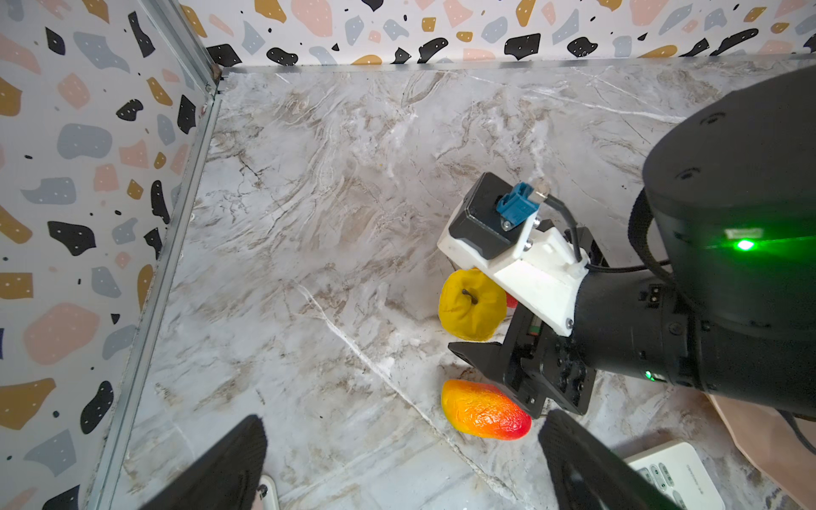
Input: The gripper needs to line up with the orange-yellow oblong fruit at (480, 411); what side-to-side move does that take? Roughly is fine.
Output: 7cm to the right, roughly.
Input: With 21cm more along my pointing direction, would I still be short of the orange-yellow oblong fruit at (480, 411)?
Output: No
